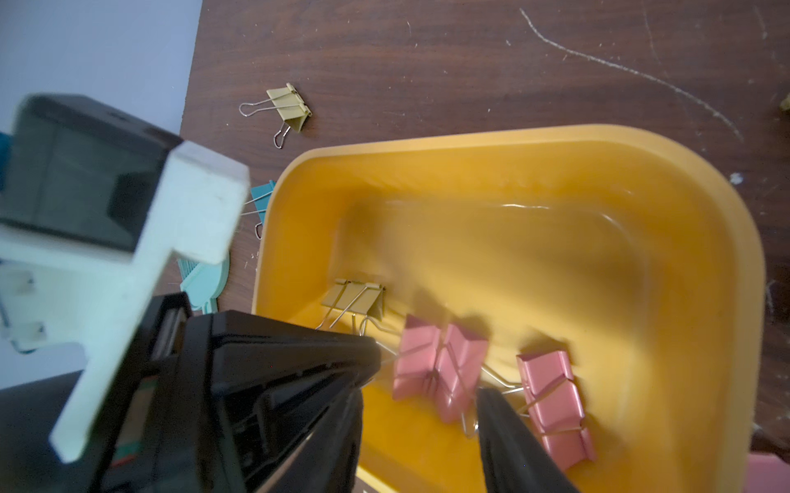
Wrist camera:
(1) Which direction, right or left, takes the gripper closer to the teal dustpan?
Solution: left
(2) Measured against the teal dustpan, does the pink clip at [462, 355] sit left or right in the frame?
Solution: right
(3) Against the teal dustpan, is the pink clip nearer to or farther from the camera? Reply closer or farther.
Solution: closer
